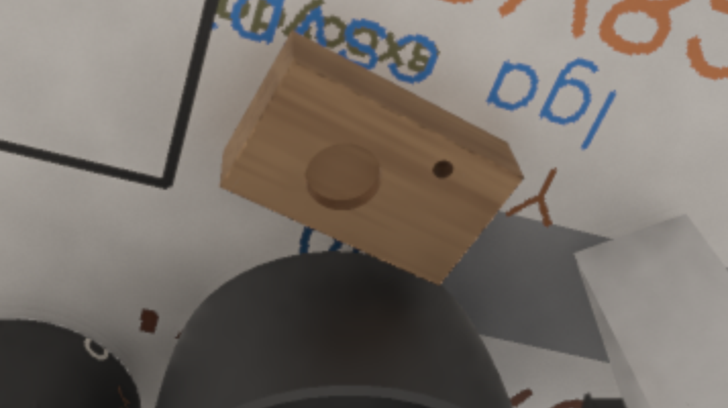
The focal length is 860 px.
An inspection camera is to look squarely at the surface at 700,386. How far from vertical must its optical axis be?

90 deg.

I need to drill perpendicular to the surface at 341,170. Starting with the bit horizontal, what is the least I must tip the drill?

90 deg.

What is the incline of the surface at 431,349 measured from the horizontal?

88 deg.

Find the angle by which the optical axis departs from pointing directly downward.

32 deg.

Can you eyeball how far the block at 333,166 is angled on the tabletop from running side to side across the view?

31 deg.

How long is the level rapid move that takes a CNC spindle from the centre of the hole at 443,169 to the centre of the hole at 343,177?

2.6 centimeters.

